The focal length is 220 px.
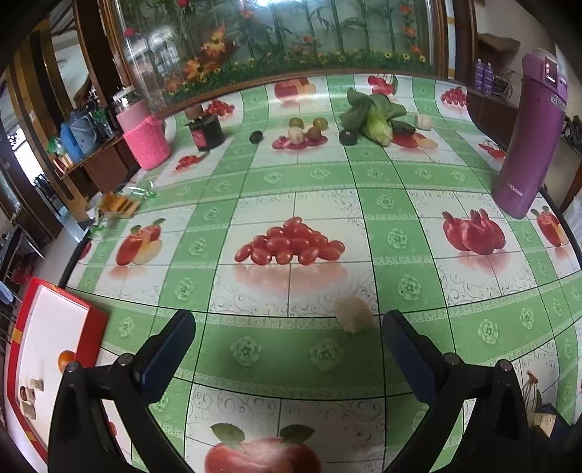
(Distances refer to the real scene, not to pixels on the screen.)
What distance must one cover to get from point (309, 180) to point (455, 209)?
17.4 centimetres

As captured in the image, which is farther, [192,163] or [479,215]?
[192,163]

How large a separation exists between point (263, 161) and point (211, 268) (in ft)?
0.584

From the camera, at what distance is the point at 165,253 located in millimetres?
220

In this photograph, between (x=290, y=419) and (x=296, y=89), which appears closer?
(x=290, y=419)

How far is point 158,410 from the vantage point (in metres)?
0.117

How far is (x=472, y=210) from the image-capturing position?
189 mm

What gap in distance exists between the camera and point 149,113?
1.034 feet

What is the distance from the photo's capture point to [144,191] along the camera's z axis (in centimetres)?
32.4

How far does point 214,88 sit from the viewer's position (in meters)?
0.944

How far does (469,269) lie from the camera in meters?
0.151

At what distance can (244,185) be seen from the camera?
270 millimetres

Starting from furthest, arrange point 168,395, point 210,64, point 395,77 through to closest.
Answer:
point 210,64 > point 395,77 > point 168,395

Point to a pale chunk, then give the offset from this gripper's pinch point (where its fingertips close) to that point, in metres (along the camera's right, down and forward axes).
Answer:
(353, 315), offset (0.046, 0.015, 0.020)

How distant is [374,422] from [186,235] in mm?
245

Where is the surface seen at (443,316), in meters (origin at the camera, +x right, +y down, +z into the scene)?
(0.116, 0.053, 0.134)

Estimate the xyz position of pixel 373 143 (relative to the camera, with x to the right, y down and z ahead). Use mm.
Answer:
(127, -153, 294)

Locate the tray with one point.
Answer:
[98,320]

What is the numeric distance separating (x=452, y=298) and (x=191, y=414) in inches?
8.54
